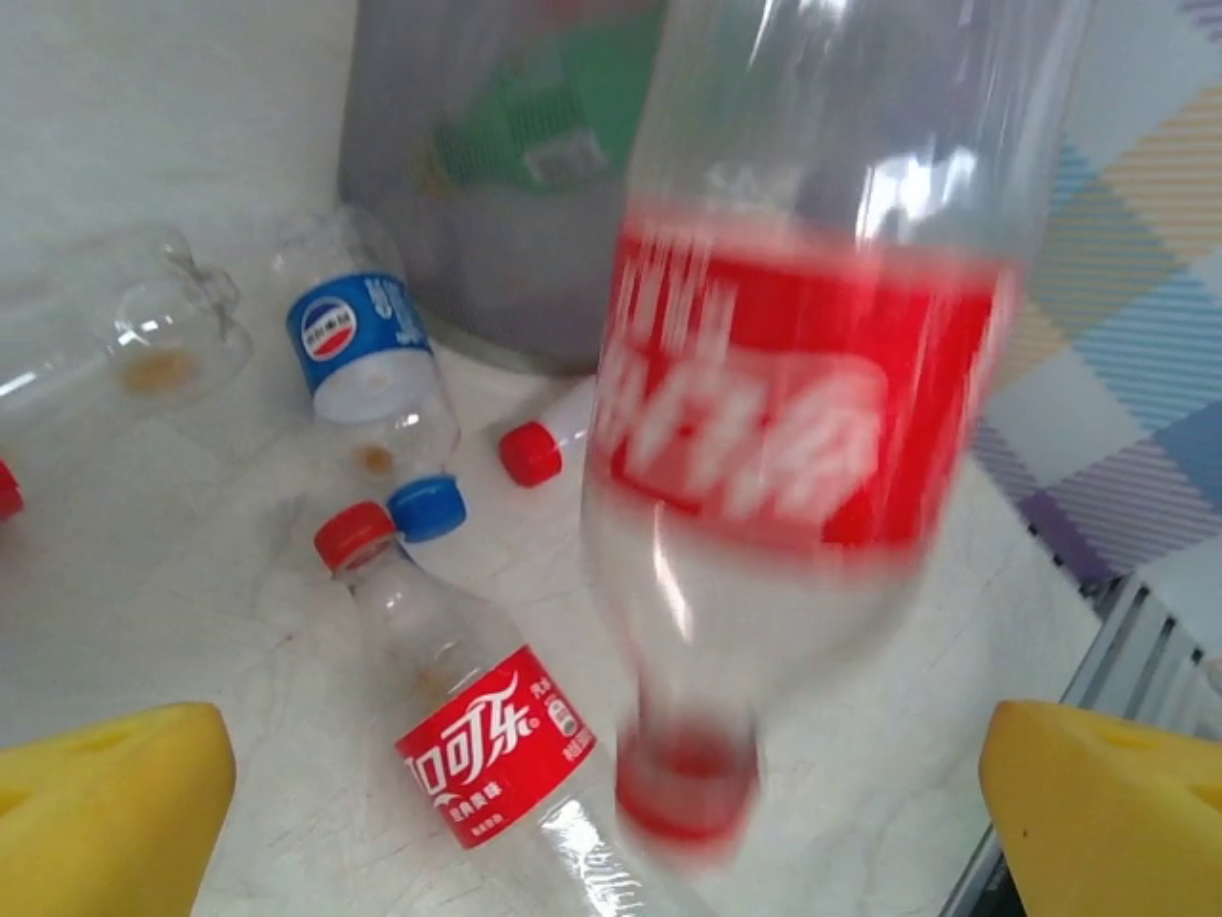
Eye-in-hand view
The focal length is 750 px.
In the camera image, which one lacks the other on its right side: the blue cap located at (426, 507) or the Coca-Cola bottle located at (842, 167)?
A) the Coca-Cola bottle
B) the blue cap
A) the Coca-Cola bottle
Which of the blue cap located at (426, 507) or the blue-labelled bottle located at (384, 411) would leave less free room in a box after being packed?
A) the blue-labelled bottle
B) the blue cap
A) the blue-labelled bottle
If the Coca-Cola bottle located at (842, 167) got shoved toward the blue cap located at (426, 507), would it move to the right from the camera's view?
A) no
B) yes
A) no
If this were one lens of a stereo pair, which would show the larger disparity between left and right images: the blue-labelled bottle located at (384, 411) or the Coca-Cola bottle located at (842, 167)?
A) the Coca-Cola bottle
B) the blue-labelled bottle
A) the Coca-Cola bottle
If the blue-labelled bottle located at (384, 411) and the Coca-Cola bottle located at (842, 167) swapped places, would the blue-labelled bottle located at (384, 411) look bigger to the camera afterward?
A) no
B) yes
B) yes
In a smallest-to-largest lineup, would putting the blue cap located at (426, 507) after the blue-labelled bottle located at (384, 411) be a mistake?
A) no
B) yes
B) yes
